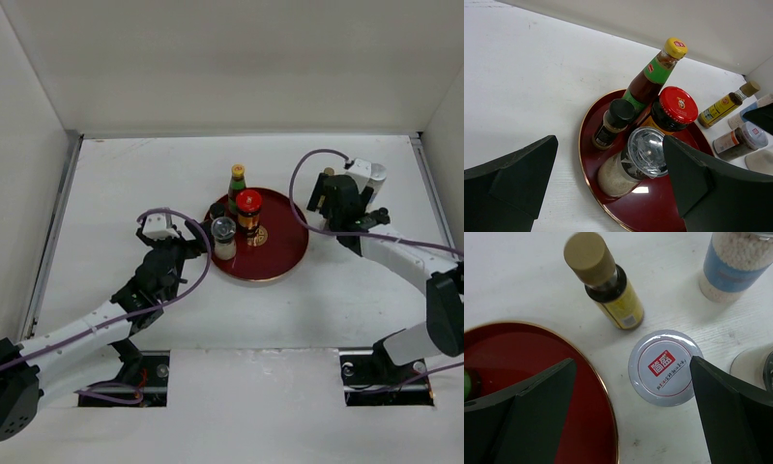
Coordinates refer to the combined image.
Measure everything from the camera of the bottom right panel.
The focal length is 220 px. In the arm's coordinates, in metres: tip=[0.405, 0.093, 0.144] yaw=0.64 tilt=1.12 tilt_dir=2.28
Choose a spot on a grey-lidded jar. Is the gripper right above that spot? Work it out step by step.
Grey-lidded jar: pixel (664, 374)
Spot straight below the gripper: (638, 365)
Offset right in the picture ≈ 0.020 m
Offset up in the picture ≈ -0.008 m
Picture right, in the arm's axes = (cos(yaw), sin(yaw)) = (cos(0.64), sin(0.64)) = (0.802, 0.597)
Picture up, in the arm's axes = (-sin(yaw), cos(yaw)) = (-0.597, 0.802)
Move = offset right · picture right + offset up · picture up = 0.020 · (0.802, 0.597) + (-0.008) · (-0.597, 0.802) = (0.021, 0.006) m
Target = tip + move = (0.405, 0.093) + (0.021, 0.006) = (0.426, 0.099) m
Distance to move = √(0.021² + 0.006²) = 0.022 m
Lined up (within 0.02 m)? 0.022 ≥ 0.02, so no
